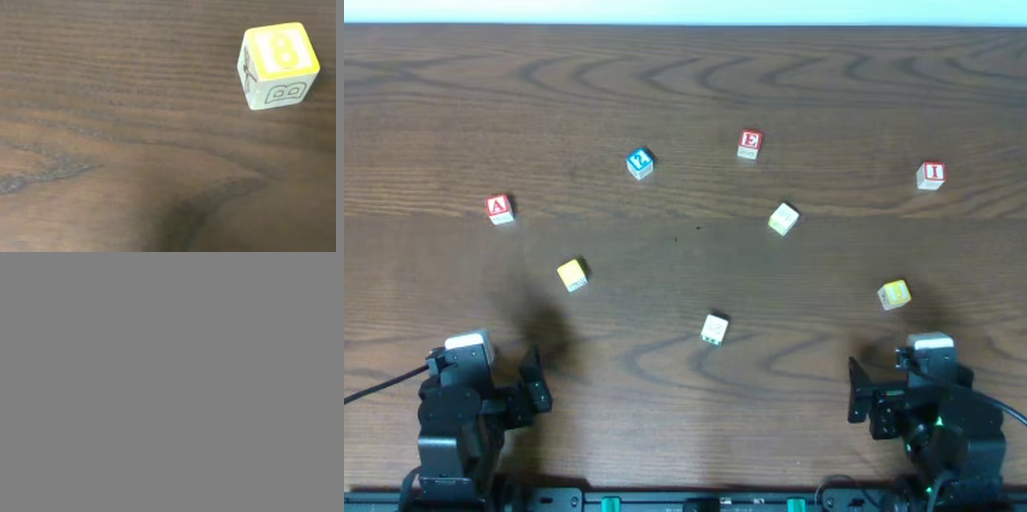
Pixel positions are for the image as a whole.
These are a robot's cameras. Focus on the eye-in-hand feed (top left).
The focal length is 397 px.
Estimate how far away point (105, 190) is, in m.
0.187
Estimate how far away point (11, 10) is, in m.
0.238
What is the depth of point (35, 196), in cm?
18.5
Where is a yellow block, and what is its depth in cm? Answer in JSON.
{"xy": [278, 66], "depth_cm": 18.3}
